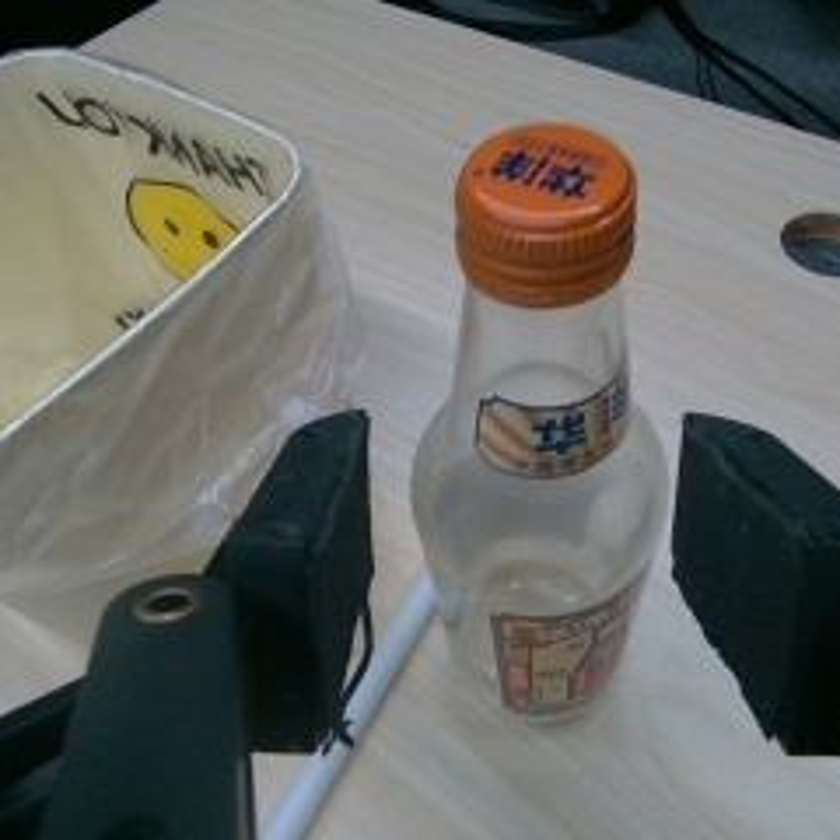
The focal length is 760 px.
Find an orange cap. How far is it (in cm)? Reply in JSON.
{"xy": [544, 194], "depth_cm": 11.0}
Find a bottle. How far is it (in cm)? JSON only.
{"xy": [537, 463], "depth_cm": 14.6}
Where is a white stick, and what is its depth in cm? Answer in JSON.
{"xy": [302, 803], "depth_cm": 25.3}
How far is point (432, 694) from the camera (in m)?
0.275
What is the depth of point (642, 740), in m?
0.259
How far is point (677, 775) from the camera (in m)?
0.252
